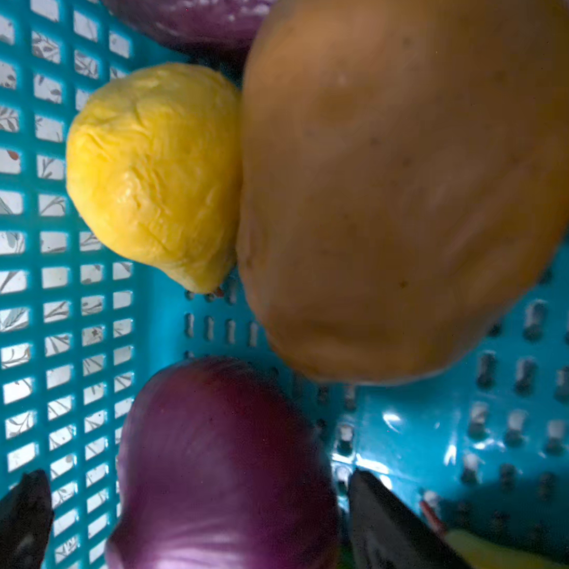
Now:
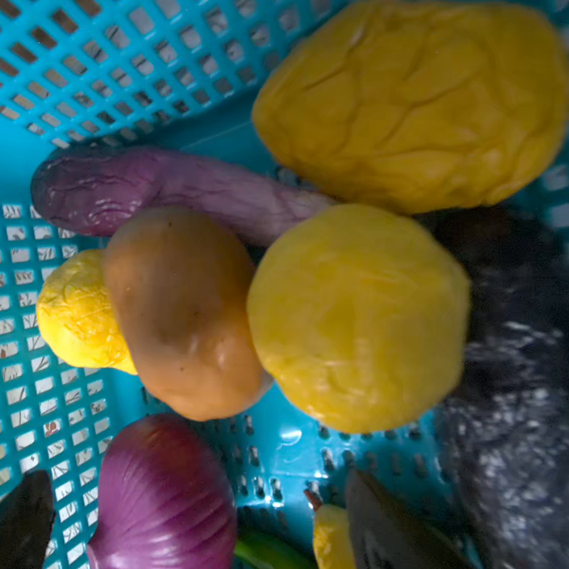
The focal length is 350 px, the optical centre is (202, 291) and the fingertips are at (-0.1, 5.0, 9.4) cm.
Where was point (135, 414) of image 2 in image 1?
[169, 350]
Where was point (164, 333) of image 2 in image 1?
[421, 193]
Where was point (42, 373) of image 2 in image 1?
[55, 257]
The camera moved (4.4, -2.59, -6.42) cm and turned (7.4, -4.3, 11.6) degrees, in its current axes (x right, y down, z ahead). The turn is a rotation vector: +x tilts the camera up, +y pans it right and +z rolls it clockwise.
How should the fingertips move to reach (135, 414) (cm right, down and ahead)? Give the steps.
Match in image 1: (169, 350)
Lens distortion: small
Without the rotation = (169, 350) rotated by (-7.4, 4.3, -11.6) degrees = (212, 400)
Shift in x = 212 - 135 = 77 px
Pixels from centre = 212 - 202 = 10 px
Depth = (focal length * move right - pixels from centre * move ahead) / shift = (350 * 4.4 - 10 * (-6.42)) / 77 = (1540 - (-64.2)) / 77 = 1604.2 / 77 = 20.8 cm
Right of the camera ≈ -4.0 cm
Down from the camera ≈ 6.9 cm
From the fingertips = (right, down, depth) - fingertips = (-4.0, 6.9, 20.8) - (-0.1, 5.0, 9.4) = (-3.9, 1.9, 11.4) cm
Between the fingers? no
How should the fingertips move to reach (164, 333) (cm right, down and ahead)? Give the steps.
Match in image 1: (421, 193)
Lens distortion: small
Without the rotation = (421, 193) rotated by (-7.4, 4.3, -11.6) degrees = (430, 192)
Shift in x = 430 - 164 = 266 px
Pixels from centre = 430 - 202 = 228 px
Depth = (focal length * move right - pixels from centre * move ahead) / shift = (350 * 4.4 - 228 * (-6.42)) / 266 = (1540 - (-1463.76)) / 266 = 3003.76 / 266 = 11.3 cm
Right of the camera = (x - centre x) * depth / focal length = (164 - 202) * 11.3 / 350 = -1.2 cm
Down from the camera = (y - centre y) * depth / focal length = (333 - 291) * 11.3 / 350 = 1.4 cm
From the fingertips = (right, down, depth) - fingertips = (-1.2, 1.4, 11.3) - (-0.1, 5.0, 9.4) = (-1.1, -3.6, 1.9) cm
Between the fingers? no
